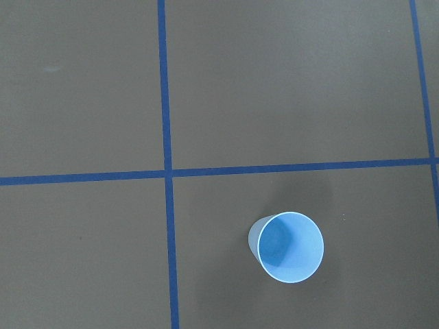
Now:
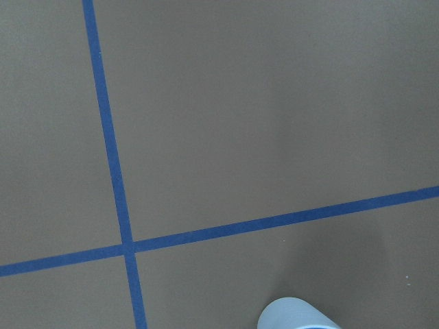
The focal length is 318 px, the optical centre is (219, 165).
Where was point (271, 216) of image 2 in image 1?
[265, 165]
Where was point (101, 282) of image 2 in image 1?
[146, 194]
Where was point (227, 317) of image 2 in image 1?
[229, 227]
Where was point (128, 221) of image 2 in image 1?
[170, 155]
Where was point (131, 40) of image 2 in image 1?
[187, 37]
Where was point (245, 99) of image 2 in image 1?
[257, 87]
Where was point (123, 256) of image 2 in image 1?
[164, 178]
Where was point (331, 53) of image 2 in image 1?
[313, 69]
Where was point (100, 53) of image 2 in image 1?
[165, 41]
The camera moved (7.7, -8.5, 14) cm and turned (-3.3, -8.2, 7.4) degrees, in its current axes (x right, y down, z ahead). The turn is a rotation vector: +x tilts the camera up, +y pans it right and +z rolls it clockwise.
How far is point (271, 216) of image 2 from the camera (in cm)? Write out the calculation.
Match in image 1: (265, 165)
Lens distortion: small
With the camera's turn undone = (265, 165) rotated by (3.3, 8.2, -7.4) degrees = (311, 137)
Disparity in y = 137 - 216 = -79 px
Pixels from centre = 137 - 165 = -28 px
Depth = (focal length * move down - pixels from centre * move ahead) / disparity = (318 * (-8.5) - (-28) * 14) / (-79) = (-2703 - (-392)) / (-79) = -2311 / (-79) = 29.3 cm
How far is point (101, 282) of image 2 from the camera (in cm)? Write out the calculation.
Match in image 1: (146, 194)
Lens distortion: small
With the camera's turn undone = (146, 194) rotated by (3.3, 8.2, -7.4) degrees = (196, 181)
Disparity in y = 181 - 282 = -101 px
Pixels from centre = 181 - 165 = 16 px
Depth = (focal length * move down - pixels from centre * move ahead) / disparity = (318 * (-8.5) - 16 * 14) / (-101) = (-2703 - 224) / (-101) = -2927 / (-101) = 29.0 cm
